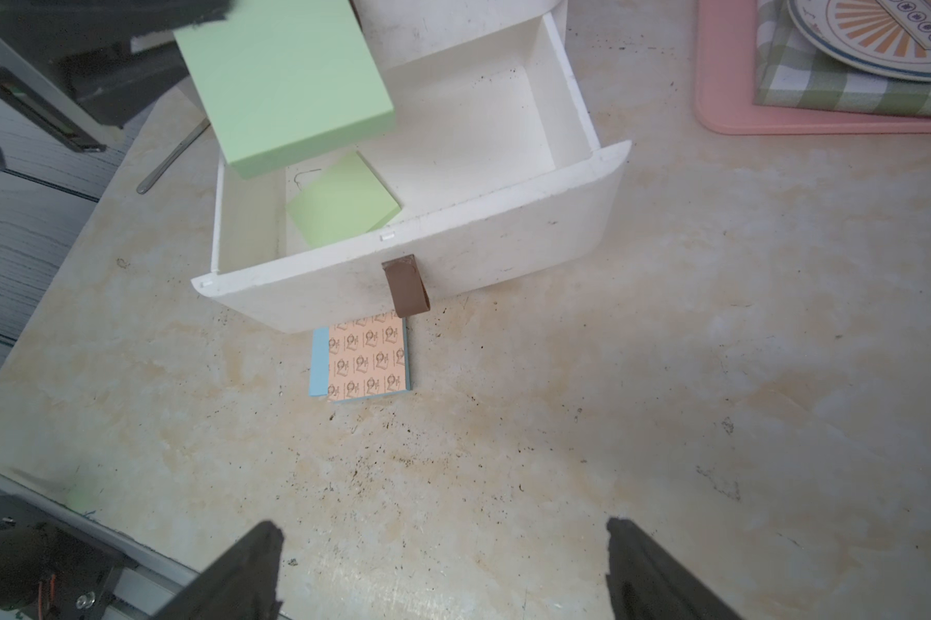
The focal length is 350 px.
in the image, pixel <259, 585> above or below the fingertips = below
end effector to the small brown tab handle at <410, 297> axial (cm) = 13
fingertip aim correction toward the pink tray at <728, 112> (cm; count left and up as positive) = [-26, 11]
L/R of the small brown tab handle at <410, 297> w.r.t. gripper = left
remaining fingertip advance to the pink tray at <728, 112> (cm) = 31
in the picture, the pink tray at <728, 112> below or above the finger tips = above
